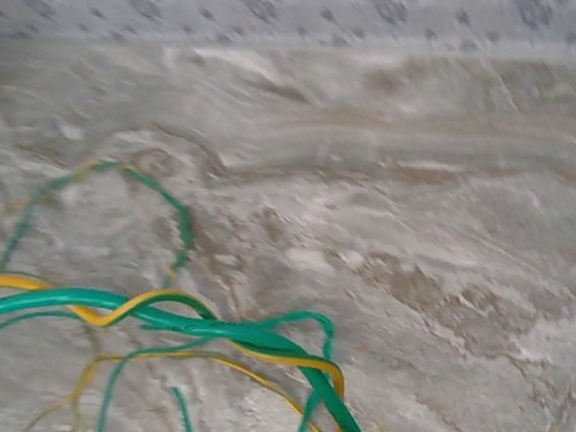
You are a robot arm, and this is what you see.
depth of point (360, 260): 0.388 meters
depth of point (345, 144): 0.441 meters
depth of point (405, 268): 0.376 meters
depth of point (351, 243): 0.397 meters
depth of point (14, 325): 0.434 meters
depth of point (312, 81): 0.481 meters
